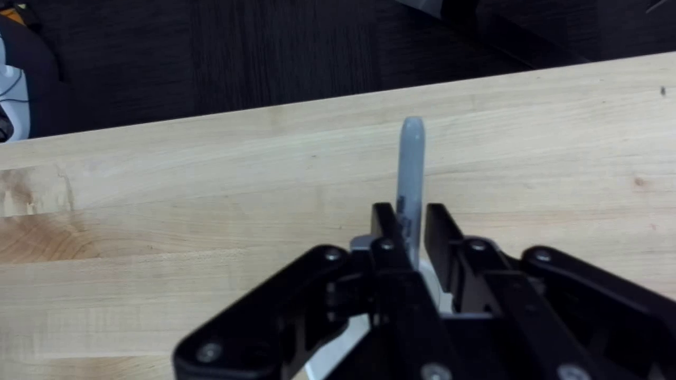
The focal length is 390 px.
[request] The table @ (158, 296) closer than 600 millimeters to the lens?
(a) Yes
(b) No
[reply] a
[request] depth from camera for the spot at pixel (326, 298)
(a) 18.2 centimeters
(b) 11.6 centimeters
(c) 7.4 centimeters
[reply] b
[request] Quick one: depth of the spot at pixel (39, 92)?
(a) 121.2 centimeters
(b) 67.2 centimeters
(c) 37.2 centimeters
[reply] a
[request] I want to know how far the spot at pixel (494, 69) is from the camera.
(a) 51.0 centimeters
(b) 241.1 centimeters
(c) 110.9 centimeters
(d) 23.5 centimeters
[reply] c
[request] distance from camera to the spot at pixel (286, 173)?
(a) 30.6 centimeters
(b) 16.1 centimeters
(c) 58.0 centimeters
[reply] a
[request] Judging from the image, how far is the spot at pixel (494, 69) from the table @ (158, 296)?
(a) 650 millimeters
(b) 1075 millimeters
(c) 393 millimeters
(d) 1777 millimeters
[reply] b
